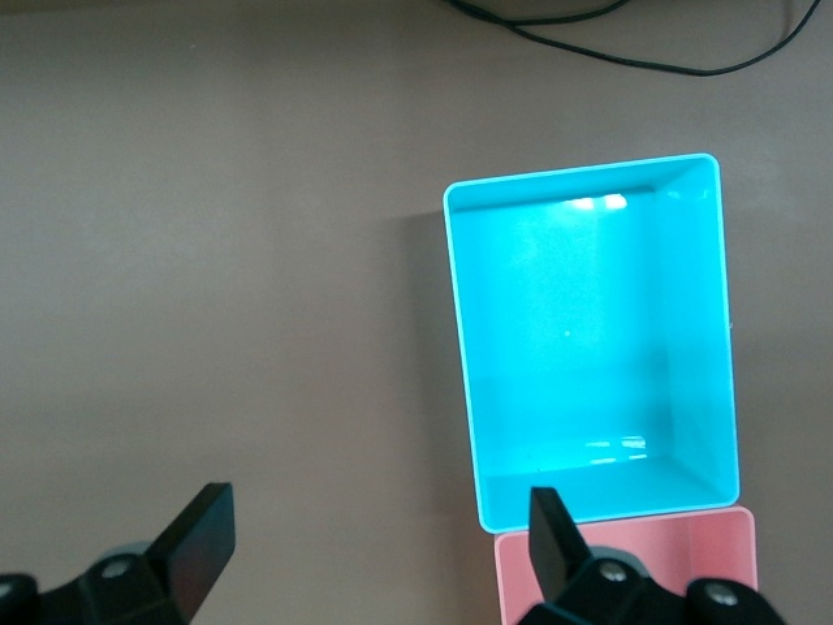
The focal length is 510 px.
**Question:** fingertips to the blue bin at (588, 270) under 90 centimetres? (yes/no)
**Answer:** yes

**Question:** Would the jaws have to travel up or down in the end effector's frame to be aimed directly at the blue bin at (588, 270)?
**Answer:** up

